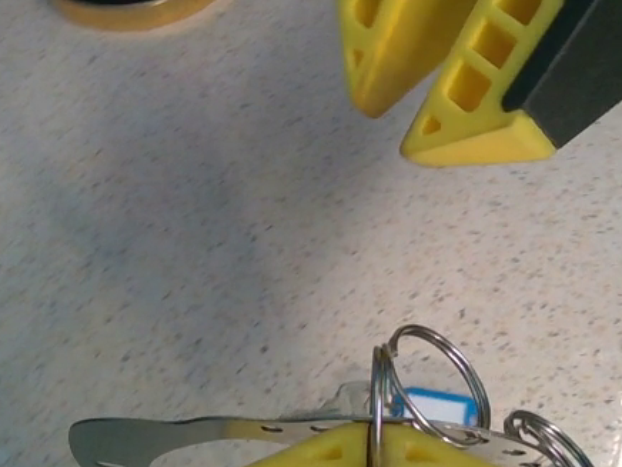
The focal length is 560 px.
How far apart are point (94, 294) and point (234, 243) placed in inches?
3.30

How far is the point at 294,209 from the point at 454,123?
21.8cm

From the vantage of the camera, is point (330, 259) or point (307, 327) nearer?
point (307, 327)

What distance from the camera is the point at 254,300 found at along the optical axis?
0.319m

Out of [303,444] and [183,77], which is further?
[183,77]

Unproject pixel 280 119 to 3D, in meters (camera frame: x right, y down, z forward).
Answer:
(-0.020, -0.079, 0.390)

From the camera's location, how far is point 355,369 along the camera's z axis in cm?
29.2

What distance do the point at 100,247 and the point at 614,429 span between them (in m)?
0.304

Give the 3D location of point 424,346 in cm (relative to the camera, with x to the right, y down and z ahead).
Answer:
(6.1, 6.1, 29.4)

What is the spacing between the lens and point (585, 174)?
1.129ft

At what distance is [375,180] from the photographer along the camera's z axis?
1.167 ft

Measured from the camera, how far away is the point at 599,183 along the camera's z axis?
34.0 cm

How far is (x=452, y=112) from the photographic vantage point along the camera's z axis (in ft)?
0.448

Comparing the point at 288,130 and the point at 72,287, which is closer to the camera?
the point at 72,287

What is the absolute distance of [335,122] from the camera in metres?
0.385

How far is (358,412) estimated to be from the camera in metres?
0.279

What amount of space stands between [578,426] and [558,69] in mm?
215

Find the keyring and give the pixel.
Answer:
(139, 446)
